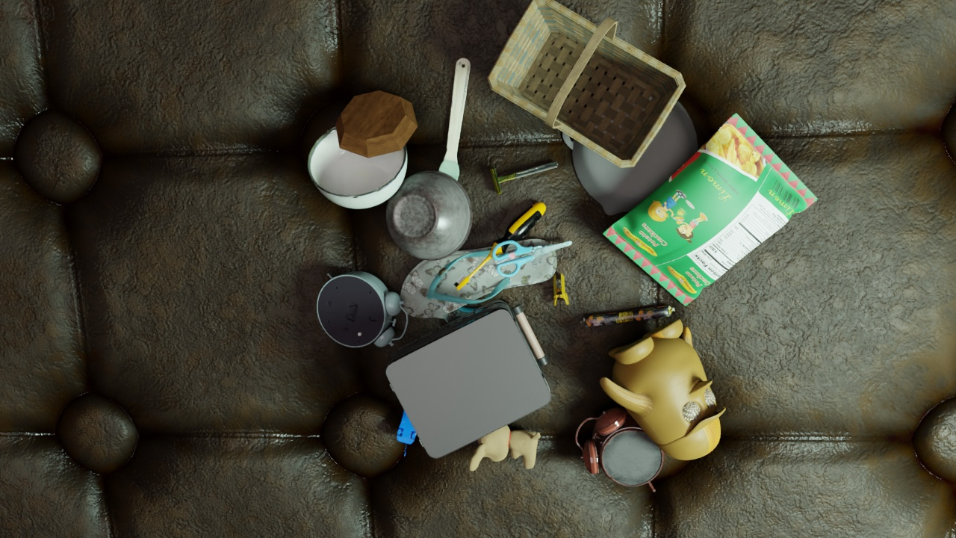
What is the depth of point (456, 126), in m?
1.086
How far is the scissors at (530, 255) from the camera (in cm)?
108.8
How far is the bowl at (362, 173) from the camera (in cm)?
106.8
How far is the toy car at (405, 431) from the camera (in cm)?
119.6
